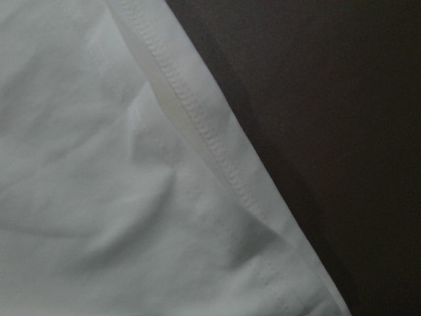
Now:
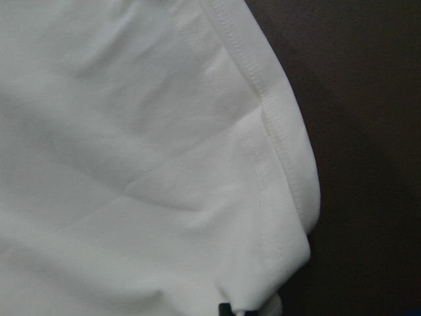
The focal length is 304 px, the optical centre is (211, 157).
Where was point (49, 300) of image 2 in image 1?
out of view
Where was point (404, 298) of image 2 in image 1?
out of view
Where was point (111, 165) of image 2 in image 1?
out of view
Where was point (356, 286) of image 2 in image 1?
out of view
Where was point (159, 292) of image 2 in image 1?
out of view
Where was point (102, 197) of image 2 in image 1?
out of view
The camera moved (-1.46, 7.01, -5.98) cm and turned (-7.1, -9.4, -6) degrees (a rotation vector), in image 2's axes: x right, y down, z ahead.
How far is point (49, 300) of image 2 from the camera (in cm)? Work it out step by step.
Same point in image 1: out of view, so can't triangulate
Depth: about 21.8 cm
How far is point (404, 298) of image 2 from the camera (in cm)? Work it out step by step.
Same point in image 1: out of view, so can't triangulate
Depth: about 19.6 cm
